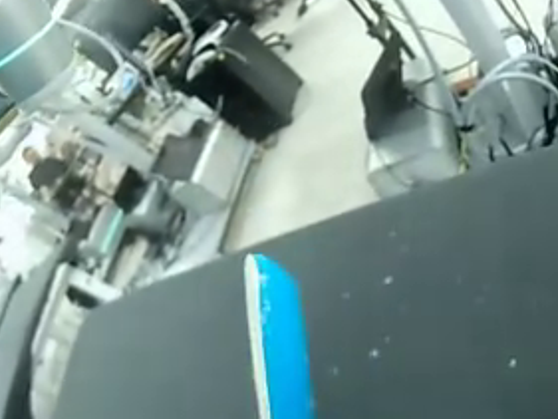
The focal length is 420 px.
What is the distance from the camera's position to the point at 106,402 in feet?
1.326

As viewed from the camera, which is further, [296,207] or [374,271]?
[296,207]

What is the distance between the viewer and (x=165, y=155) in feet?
6.424

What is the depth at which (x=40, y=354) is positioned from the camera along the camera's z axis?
103.5cm

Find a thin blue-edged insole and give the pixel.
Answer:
(279, 384)

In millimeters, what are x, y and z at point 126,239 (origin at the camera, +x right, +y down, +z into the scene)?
(-1201, 200, 3158)

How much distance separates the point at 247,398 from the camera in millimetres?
255

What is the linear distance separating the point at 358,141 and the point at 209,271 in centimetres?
140.7

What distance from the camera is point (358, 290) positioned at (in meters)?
0.242

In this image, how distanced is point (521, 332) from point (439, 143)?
819 millimetres

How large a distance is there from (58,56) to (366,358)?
0.438 meters

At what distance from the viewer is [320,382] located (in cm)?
22.1

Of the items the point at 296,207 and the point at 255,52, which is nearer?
the point at 296,207

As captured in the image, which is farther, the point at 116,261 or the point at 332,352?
the point at 116,261

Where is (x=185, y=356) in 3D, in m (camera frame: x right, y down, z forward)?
(-0.081, 0.123, 0.337)

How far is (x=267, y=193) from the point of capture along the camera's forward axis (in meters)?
1.972

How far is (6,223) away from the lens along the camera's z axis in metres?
3.664

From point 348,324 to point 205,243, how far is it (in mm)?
1765
